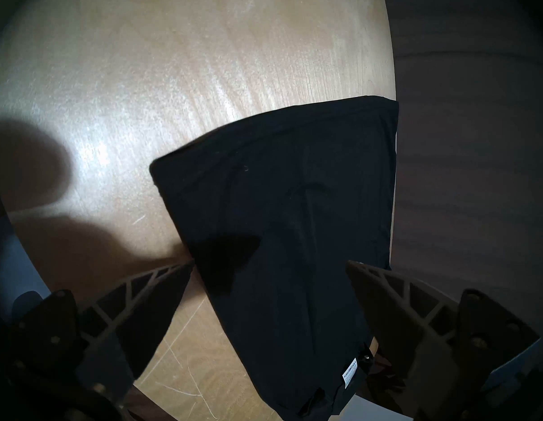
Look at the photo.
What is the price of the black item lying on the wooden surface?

Cannot be determined from the photo.

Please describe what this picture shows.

A piece of black fabric lies flat on a light wooden surface, with dark gripper fingers visible at the lower left and lower right.

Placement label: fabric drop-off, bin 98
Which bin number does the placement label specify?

The label specifies bin 98.

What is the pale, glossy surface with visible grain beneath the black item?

A wooden surface, likely a tabletop.

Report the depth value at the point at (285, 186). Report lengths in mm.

185 millimeters

